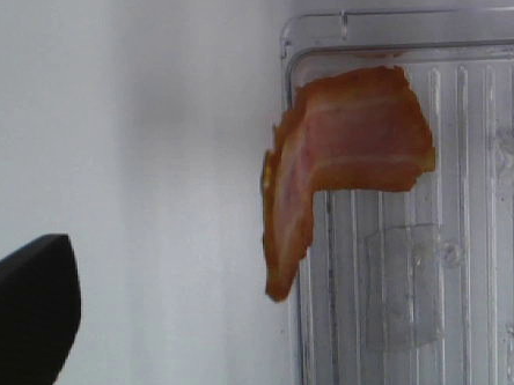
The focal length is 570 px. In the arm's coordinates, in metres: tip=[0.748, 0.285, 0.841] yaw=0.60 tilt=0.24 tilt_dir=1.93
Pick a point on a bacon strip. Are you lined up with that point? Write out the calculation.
Bacon strip: at (346, 140)
Spot straight below the gripper: (300, 233)
Offset right in the picture ≈ 0.023 m
Offset up in the picture ≈ 0.011 m
Picture right, in the arm's axes = (cos(yaw), sin(yaw)) = (cos(0.60), sin(0.60)) = (0.825, 0.565)
Picture up, in the arm's axes = (-sin(yaw), cos(yaw)) = (-0.565, 0.825)
Move = offset right × picture right + offset up × picture up = 0.023 × (0.825, 0.565) + 0.011 × (-0.565, 0.825) = (0.013, 0.022) m
New position = tip + move = (0.748, 0.285) + (0.013, 0.022) = (0.761, 0.307) m
Distance to move = √(0.013² + 0.022²) = 0.026 m
Lined up (within 0.02 m)? 0.026 ≥ 0.02, so no
